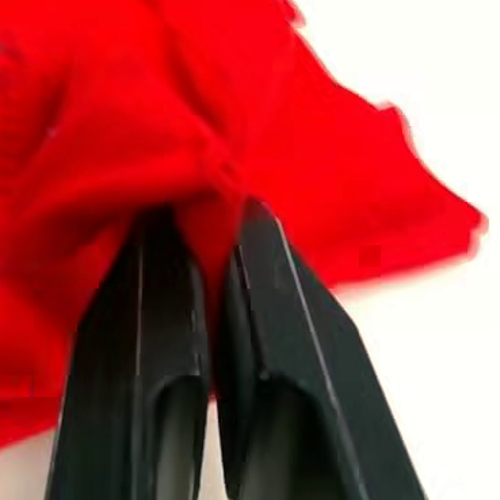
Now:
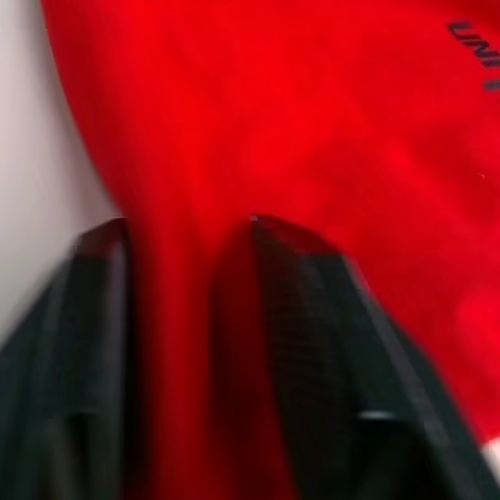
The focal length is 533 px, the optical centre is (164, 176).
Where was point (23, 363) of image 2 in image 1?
on the gripper
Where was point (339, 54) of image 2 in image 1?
out of view
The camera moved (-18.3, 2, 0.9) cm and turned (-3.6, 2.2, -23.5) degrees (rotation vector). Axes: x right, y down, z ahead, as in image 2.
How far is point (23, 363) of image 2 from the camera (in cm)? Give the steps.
Match in image 1: it moves with the camera, so can't triangulate
Depth by eye: about 6.5 cm
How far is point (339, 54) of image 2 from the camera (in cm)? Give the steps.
Match in image 1: out of view, so can't triangulate
Depth by eye: about 12.7 cm
